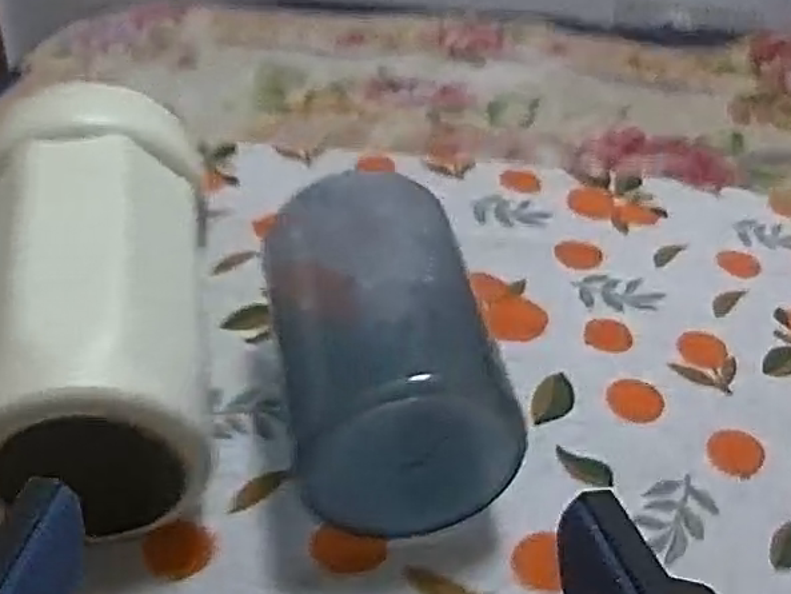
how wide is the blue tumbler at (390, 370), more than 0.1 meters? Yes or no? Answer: no
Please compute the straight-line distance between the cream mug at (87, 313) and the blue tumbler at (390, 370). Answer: about 0.078 meters
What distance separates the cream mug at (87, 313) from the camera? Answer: about 0.203 meters
